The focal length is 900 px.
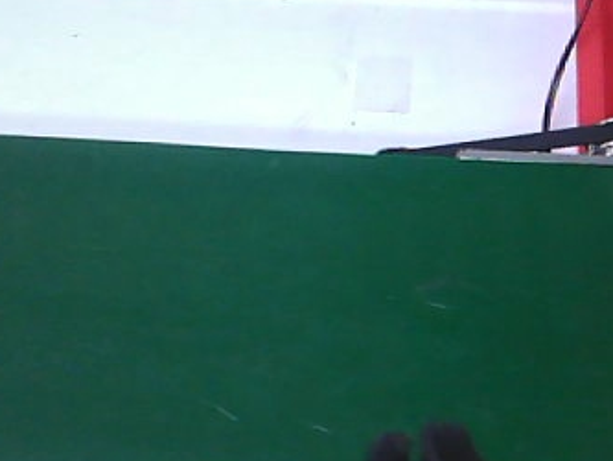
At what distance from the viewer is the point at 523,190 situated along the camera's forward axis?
0.35m

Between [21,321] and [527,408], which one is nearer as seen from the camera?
[527,408]

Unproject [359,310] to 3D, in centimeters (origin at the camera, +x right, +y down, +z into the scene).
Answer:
(1.9, 2.9, 33.0)

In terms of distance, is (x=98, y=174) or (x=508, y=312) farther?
(x=98, y=174)

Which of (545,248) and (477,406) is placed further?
(545,248)

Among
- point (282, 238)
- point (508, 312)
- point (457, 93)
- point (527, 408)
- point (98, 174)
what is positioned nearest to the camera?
point (527, 408)

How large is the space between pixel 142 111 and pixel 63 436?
0.728 feet

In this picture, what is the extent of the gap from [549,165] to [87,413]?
19.6 centimetres

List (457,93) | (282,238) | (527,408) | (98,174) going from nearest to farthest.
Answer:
1. (527,408)
2. (282,238)
3. (98,174)
4. (457,93)

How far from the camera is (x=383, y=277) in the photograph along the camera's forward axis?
33.6cm

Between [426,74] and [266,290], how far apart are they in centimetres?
20.0

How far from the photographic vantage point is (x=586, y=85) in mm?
431

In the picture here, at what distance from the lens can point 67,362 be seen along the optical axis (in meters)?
0.33

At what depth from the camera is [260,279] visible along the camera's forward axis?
1.121 feet

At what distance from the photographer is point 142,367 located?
326 mm

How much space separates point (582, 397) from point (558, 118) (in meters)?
0.20

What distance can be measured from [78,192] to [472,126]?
0.661 feet

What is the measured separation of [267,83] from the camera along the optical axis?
0.50m

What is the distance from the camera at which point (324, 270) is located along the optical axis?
13.44 inches

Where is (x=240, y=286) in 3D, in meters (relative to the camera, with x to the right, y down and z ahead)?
(-0.024, 0.021, 0.341)

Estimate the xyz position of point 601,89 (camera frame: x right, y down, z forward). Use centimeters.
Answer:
(14.2, -6.8, 42.7)

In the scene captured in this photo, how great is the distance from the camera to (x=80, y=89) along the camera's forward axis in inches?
19.95

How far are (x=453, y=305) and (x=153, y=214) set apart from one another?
123 mm
